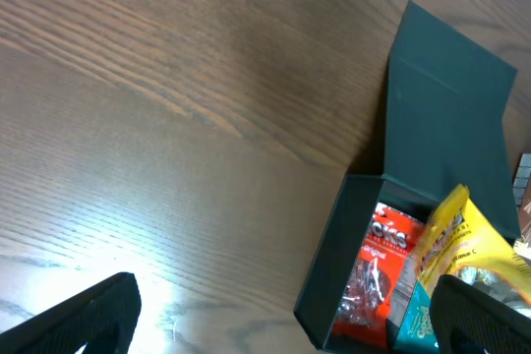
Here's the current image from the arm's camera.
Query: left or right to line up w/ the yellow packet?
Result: Right
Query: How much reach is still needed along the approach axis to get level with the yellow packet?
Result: 6.2 inches
